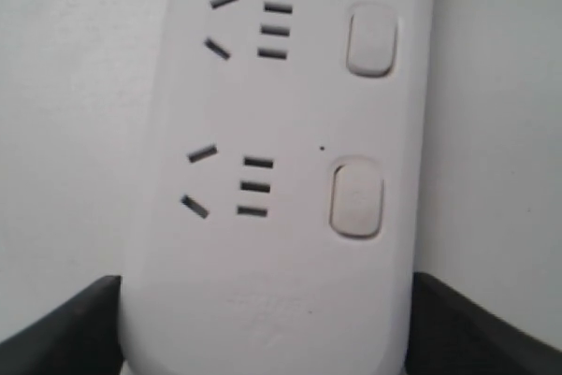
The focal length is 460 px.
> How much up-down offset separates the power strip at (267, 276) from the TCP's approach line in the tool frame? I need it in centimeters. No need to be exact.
2 cm up.
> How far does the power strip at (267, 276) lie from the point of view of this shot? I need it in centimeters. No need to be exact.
~11 cm.
